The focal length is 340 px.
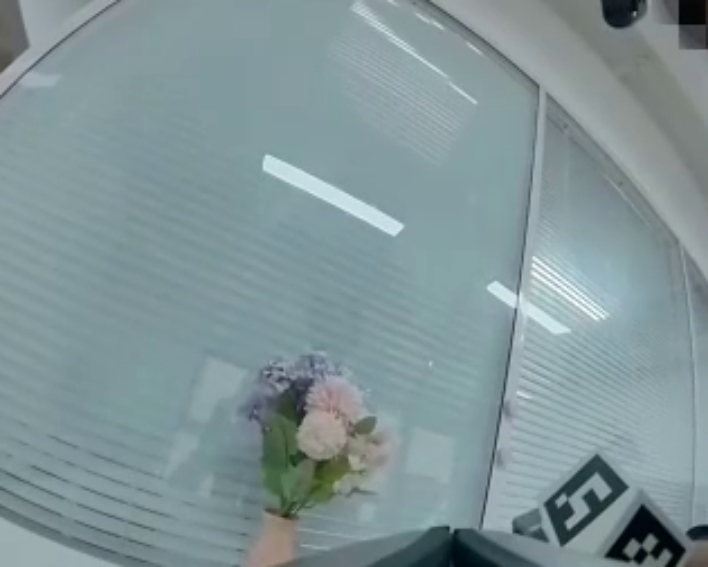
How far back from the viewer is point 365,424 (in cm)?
34.0

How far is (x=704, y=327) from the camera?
1168 millimetres

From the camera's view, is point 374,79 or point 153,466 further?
point 374,79

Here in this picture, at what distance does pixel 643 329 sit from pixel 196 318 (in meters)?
1.276

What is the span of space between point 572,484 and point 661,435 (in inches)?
43.95

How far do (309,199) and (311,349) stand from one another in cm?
26.3

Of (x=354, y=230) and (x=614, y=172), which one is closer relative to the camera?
(x=354, y=230)

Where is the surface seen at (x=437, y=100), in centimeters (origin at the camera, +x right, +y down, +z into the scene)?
(19.1, -48.3, 84.7)

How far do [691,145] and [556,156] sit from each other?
1952mm

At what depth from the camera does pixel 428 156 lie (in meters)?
0.755

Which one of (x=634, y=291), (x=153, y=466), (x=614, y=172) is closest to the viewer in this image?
(x=153, y=466)

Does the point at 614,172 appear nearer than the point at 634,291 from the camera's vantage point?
No

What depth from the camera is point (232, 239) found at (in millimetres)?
546

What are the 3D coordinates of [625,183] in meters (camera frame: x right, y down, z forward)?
(1.163, -0.520, 1.218)

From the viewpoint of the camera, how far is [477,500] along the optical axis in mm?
497

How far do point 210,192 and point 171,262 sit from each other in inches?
5.10

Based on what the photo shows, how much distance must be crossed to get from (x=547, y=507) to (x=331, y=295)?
44.7 cm

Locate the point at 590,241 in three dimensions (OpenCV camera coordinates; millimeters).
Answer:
(720, -165, 908)

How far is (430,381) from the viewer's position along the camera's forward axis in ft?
1.835

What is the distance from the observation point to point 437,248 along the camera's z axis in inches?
26.26

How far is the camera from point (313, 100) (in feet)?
2.308

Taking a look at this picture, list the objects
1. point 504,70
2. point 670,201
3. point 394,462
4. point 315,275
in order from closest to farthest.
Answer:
point 394,462, point 315,275, point 504,70, point 670,201

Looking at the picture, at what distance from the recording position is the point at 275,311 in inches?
20.72
